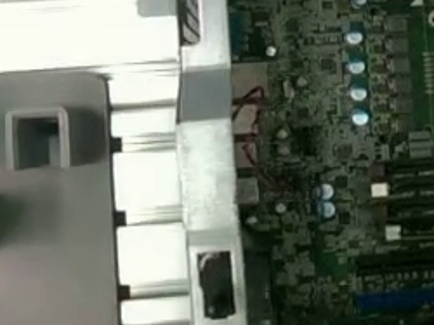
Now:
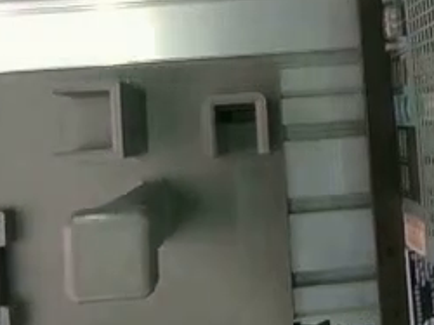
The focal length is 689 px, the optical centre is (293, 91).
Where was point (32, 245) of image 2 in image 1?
out of view
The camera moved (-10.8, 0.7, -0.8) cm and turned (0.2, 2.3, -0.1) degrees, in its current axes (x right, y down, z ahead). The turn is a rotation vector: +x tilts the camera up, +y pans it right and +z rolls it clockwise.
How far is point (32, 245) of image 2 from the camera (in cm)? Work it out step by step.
Same point in image 1: out of view, so can't triangulate
Depth ≈ 35.7 cm
